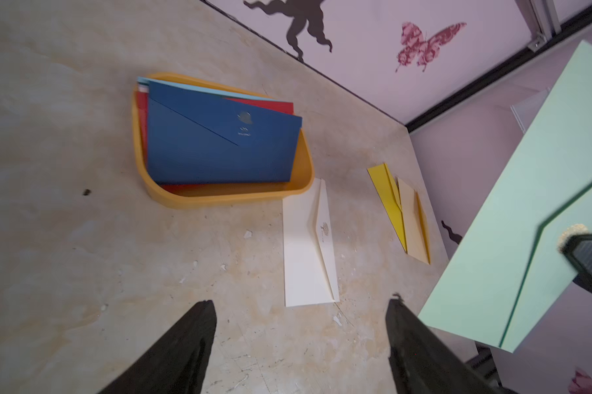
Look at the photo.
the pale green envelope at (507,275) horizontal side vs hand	right
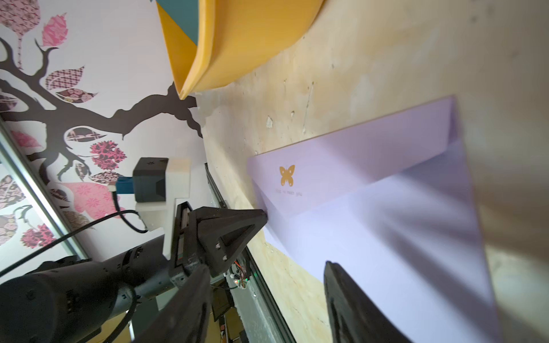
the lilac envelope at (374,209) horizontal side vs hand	right
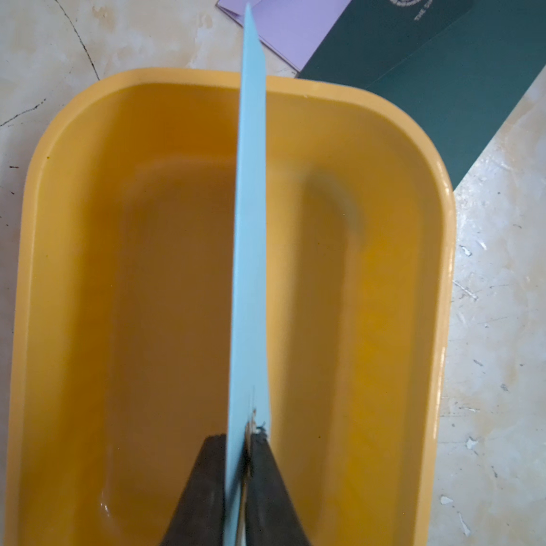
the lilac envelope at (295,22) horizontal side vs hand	right
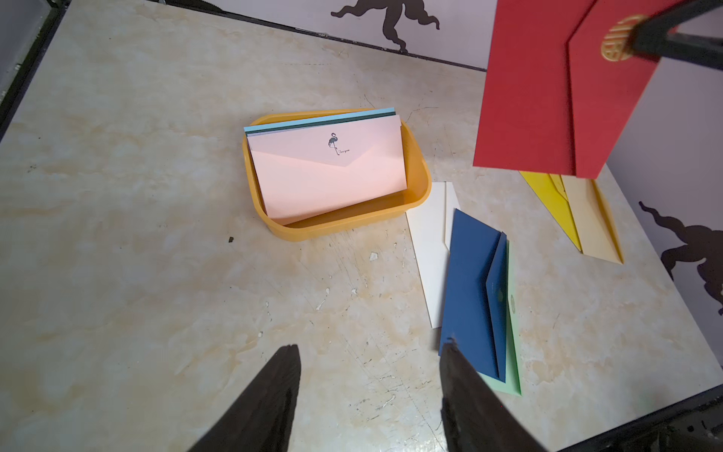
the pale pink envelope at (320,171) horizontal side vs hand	left
